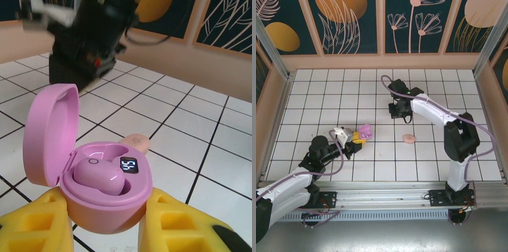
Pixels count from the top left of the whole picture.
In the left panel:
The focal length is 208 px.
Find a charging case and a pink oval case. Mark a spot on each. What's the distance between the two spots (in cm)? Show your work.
Charging case: at (102, 204), depth: about 7.3 cm
Pink oval case: at (138, 142), depth: about 34.2 cm
Gap across the image: about 6.2 cm
Depth gap = 34.2 - 7.3 = 26.9 cm
Straight-line distance = sqrt(gap across the image^2 + depth gap^2) = sqrt(6.2^2 + 26.9^2) = 27.6 cm
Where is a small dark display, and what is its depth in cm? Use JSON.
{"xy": [128, 166], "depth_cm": 9.7}
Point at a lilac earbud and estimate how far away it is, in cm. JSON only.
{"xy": [98, 176], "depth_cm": 8.0}
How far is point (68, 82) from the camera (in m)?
0.24
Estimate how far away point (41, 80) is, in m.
0.56
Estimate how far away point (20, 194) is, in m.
0.27
